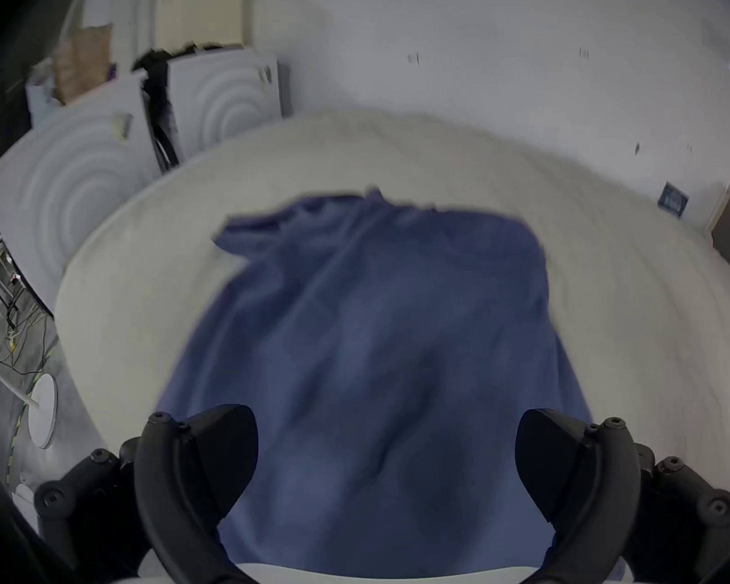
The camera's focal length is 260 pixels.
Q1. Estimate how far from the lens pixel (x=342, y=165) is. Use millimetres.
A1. 426 mm

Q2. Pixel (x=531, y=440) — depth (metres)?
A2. 0.07 m

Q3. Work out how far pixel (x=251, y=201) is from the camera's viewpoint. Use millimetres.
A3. 356 mm

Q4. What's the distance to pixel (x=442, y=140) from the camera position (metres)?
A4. 0.58 m

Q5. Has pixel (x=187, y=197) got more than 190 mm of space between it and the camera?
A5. yes

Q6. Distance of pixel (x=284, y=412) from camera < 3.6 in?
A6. no

